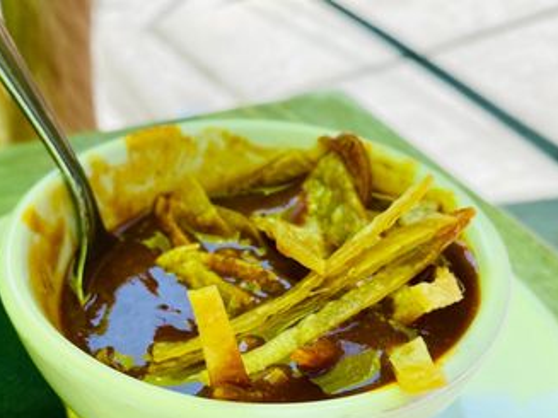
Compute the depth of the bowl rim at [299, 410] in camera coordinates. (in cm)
The camera is 26.8 cm from the bowl rim at [299, 410].
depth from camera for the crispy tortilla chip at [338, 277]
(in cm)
I'd estimate 31.0 cm.
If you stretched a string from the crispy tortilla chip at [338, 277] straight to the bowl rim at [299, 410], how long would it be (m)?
Somewhere around 0.053 m.
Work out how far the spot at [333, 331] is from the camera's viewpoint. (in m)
I'd say 0.302 m.
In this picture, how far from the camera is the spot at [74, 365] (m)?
That's 0.278 m.
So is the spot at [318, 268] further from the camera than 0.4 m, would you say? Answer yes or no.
No
